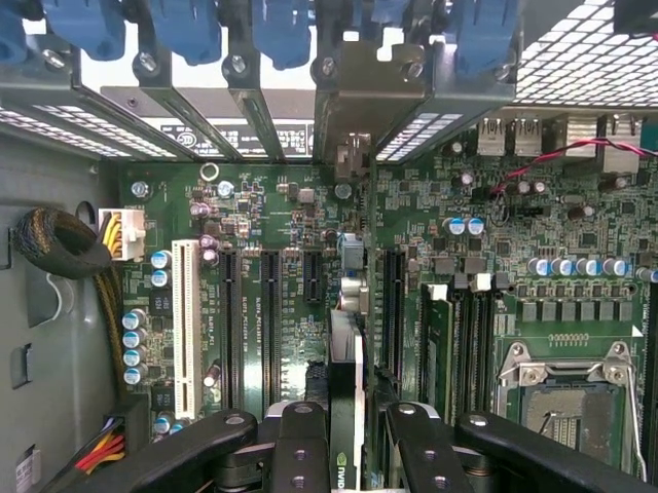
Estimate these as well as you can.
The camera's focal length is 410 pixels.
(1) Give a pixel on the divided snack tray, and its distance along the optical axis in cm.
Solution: can't see any divided snack tray
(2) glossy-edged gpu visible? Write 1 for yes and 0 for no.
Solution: 1
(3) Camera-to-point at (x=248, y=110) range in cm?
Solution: approximately 11.2 centimetres
